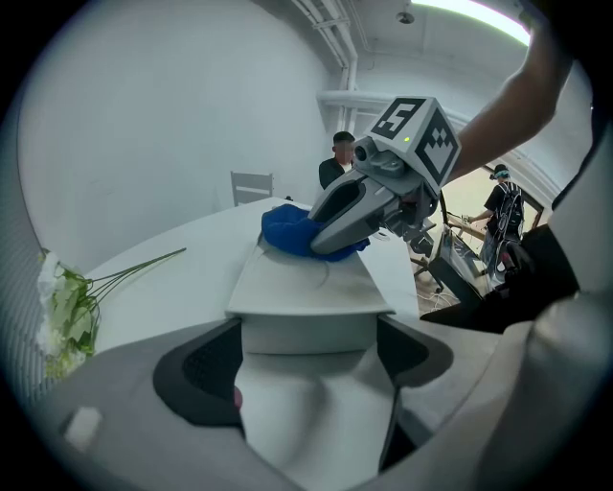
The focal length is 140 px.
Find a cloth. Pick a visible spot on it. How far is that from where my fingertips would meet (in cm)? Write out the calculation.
Where the fingertips would meet: at (317, 312), depth ~ 11.0 cm
Cloth: at (288, 229), depth ~ 16.0 cm
Forward = object depth - fingertip depth = 16.0 - 11.0 = 5.0 cm
Right of the fingertips ~ -2.9 cm
Down from the fingertips ~ -7.2 cm
Total distance = sqrt(forward**2 + right**2 + down**2) = sqrt(5.0**2 + (-2.9)**2 + (-7.2)**2) = 9.2 cm
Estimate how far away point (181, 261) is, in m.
0.23
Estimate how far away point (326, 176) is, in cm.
130.2
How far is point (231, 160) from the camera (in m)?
1.06
